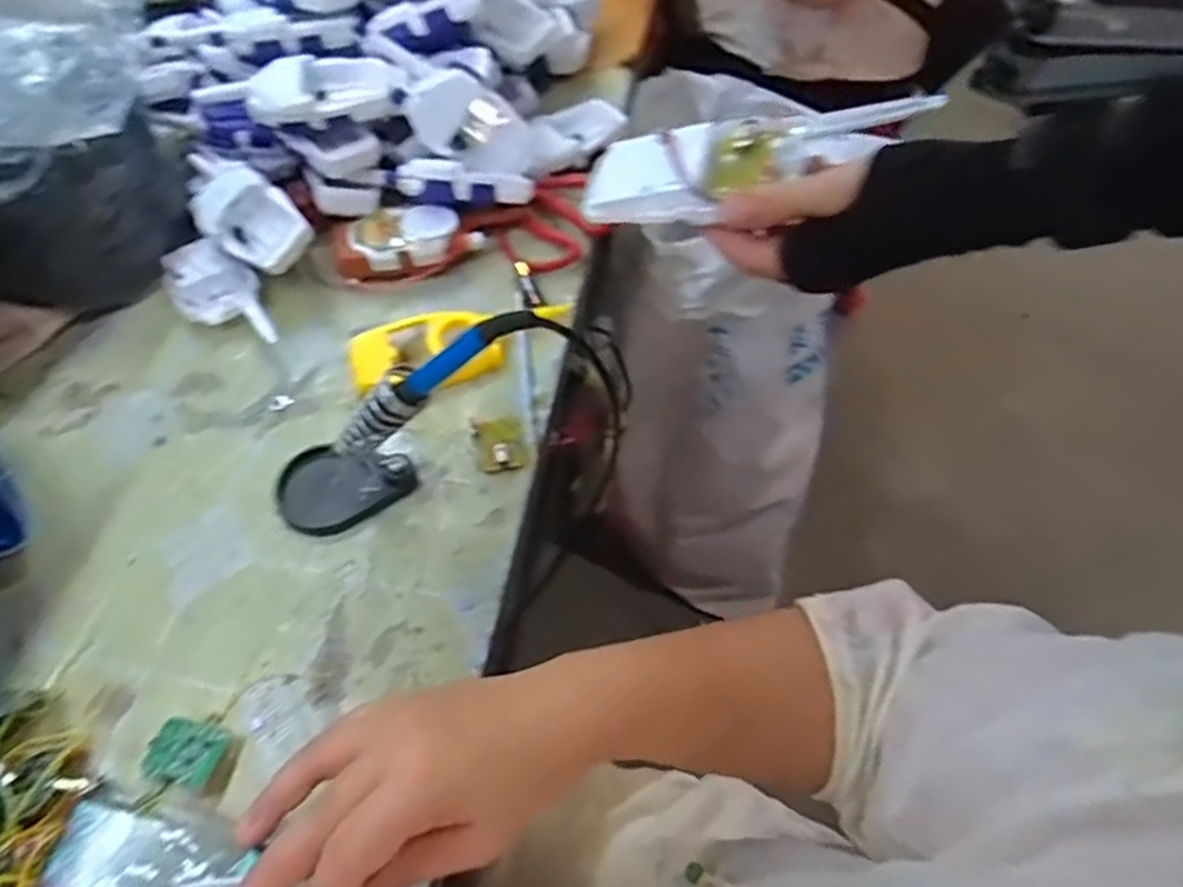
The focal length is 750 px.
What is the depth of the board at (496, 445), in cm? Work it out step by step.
Edge pixels: (473, 445), (528, 445)
Actual size ≈ 3.8 cm
Apparent size = 528 - 473 = 55 px
Depth = focal length · actual size / apparent size = 750 · 3.8 / 55 = 51.8 cm
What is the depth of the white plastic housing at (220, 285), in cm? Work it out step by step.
Edge pixels: (164, 256), (277, 341)
Actual size ≈ 11.1 cm
Apparent size = √((277 - 164)² + (341 - 256)²) = 141 px
Depth = focal length · actual size / apparent size = 750 · 11.1 / 141 = 59.0 cm
